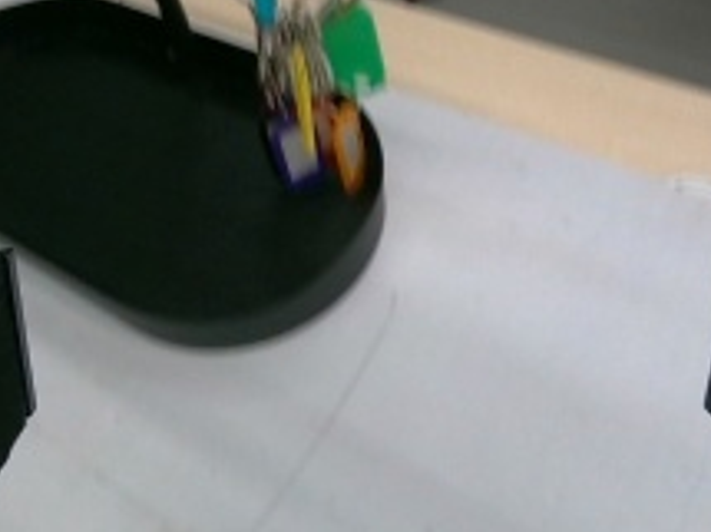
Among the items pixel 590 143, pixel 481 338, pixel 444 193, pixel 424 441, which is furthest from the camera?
pixel 590 143

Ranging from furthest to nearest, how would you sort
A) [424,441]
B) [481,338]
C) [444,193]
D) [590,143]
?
1. [590,143]
2. [444,193]
3. [481,338]
4. [424,441]

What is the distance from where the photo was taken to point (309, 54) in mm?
292

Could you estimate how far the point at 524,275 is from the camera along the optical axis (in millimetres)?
325

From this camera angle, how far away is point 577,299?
317mm

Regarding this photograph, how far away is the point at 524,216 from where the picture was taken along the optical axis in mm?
342

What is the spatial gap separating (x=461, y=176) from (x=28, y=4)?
0.28 metres

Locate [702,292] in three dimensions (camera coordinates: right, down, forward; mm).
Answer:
(144, 11, 314)

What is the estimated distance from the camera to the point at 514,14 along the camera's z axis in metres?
1.36

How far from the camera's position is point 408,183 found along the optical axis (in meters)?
0.36

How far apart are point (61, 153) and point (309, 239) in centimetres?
15.9

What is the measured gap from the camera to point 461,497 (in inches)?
10.97

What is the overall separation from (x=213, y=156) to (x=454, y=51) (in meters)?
0.16

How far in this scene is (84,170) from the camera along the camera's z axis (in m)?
0.38

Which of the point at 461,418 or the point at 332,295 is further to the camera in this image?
the point at 332,295

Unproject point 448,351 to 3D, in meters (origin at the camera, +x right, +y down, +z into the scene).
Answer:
(0.038, 0.036, 0.310)

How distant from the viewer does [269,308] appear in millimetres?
292

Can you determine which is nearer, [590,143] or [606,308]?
[606,308]

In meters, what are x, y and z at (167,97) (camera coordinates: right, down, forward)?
(-0.108, -0.097, 0.401)

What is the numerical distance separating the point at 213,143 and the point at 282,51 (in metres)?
0.10

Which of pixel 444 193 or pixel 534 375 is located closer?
pixel 534 375

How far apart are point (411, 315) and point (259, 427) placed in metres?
0.08

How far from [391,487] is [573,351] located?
0.09 m
